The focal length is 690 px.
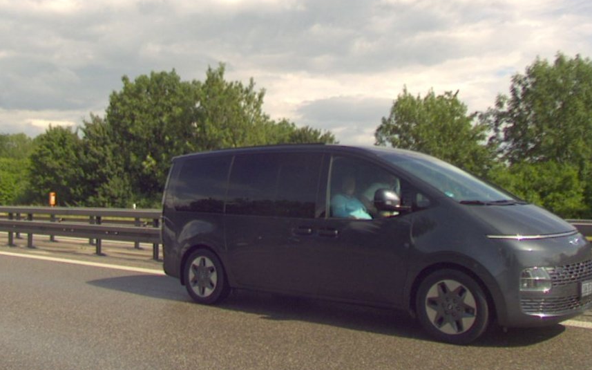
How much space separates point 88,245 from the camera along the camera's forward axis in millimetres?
17639

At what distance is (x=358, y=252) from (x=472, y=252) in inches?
44.9

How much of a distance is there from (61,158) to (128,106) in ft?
35.9

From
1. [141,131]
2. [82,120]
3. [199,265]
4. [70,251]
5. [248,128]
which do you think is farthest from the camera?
[82,120]

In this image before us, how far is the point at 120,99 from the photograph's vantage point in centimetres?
5575

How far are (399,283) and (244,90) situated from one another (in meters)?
42.1

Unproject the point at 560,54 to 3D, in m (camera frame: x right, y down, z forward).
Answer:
(13.90, -6.81, 39.18)

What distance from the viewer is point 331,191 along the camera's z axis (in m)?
8.88

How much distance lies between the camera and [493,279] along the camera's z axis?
6691 mm

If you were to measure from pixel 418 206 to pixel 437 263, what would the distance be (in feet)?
1.96

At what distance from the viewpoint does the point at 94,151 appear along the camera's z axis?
53.4 metres

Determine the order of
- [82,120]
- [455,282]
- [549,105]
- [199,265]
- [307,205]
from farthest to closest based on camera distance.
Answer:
[82,120] → [549,105] → [199,265] → [307,205] → [455,282]

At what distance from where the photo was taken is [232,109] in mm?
47952

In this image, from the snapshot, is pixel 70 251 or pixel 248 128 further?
pixel 248 128

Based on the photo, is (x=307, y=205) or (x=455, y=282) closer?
(x=455, y=282)

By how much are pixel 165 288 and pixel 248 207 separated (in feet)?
5.93

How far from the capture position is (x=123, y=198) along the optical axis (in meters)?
53.0

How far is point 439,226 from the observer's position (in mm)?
6883

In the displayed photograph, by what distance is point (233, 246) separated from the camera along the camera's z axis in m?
8.23

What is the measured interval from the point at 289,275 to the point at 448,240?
6.32 ft

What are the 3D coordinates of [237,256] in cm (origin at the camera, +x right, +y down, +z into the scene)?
(-71, 83, 819)

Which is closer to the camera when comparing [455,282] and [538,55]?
[455,282]

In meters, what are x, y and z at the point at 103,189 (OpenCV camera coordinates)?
(-15.50, 0.38, 53.81)
